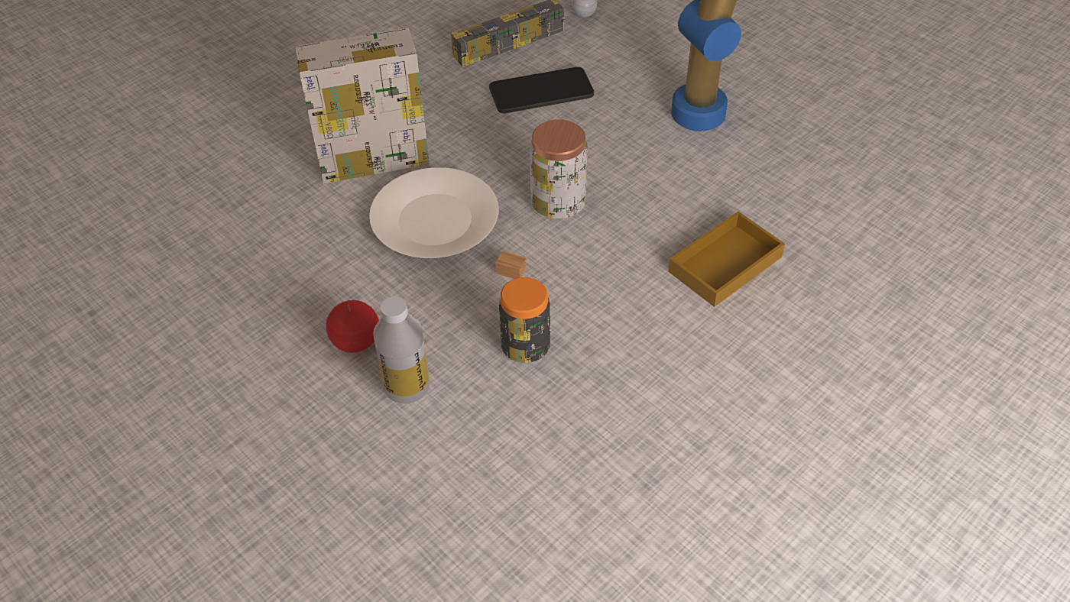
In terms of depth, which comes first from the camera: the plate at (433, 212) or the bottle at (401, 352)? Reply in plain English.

Of the plate at (433, 212) and the bottle at (401, 352), the camera is closer to the bottle.

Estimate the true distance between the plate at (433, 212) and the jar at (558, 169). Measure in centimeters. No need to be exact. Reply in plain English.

Taking depth into account, the plate at (433, 212) and the jar at (558, 169) are 20 centimeters apart.

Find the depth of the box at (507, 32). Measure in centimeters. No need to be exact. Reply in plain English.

Looking through the camera, the box at (507, 32) is about 178 centimeters away.

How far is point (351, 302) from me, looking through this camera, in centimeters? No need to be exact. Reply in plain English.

Point (351, 302) has a depth from the camera of 137 centimeters.

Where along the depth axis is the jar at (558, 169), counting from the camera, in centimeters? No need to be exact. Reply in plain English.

The camera's distance to the jar at (558, 169) comes out to 146 centimeters.

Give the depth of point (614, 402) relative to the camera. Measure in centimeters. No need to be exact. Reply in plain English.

The range from the camera to point (614, 402) is 133 centimeters.

